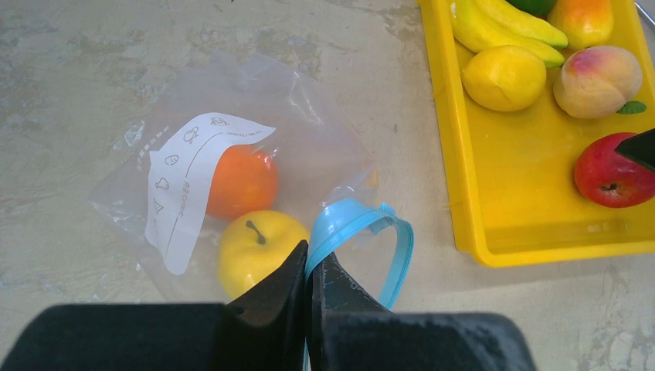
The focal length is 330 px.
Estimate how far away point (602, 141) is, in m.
0.348
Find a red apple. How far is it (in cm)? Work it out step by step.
Pixel: (615, 182)
Opposite edges: (596, 140), (628, 205)
Size in pixels = sqrt((628 - 596)^2 + (205 - 140)^2) = 72 px
Actual size: about 7.4 cm
Depth = focal length * actual size / size in pixels = 330 * 7.4 / 72 = 33.9 cm
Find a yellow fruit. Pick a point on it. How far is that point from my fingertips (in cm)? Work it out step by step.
Where the fingertips would meet: pixel (314, 243), depth: about 14.8 cm
Yellow fruit: pixel (503, 73), depth: about 33.8 cm
Ahead = object depth - fingertip depth = 33.8 - 14.8 = 19.0 cm
Right of the fingertips: about 18.4 cm
Down from the fingertips: about -14.2 cm
Straight-line distance = sqrt(ahead^2 + right^2 + down^2) = sqrt(19.0^2 + 18.4^2 + (-14.2)^2) = 30.0 cm
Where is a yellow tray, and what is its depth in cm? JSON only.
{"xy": [526, 222], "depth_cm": 36.8}
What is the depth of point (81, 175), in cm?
30.9
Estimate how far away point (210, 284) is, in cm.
30.3
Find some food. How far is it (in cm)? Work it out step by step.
Pixel: (599, 79)
Opposite edges: (589, 49), (606, 115)
Size in pixels = sqrt((606 - 589)^2 + (115 - 49)^2) = 68 px
Actual size: about 7.4 cm
Depth = focal length * actual size / size in pixels = 330 * 7.4 / 68 = 35.9 cm
